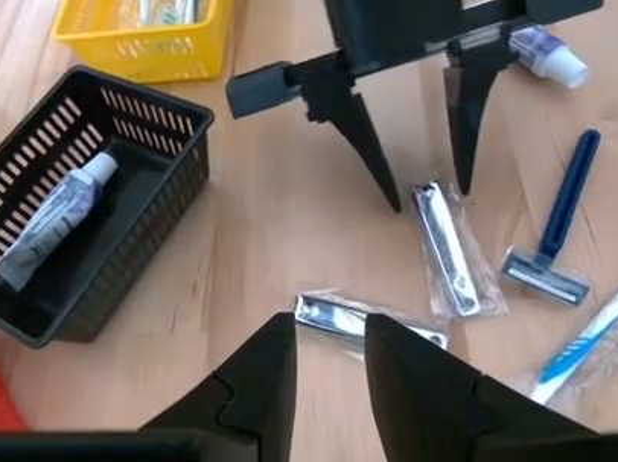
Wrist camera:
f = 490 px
If you had to point to where the white tube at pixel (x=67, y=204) isn't, would you point left or right of centre?
[1] right
[2] left
-> [1]
If a crop mistakenly cut the white tube out of the photo, which half was removed, left or right?
[1] left
[2] right
-> [1]
Which side of the image has the black basket at pixel (x=98, y=113) in it, left or right?
[1] left
[2] right
-> [1]
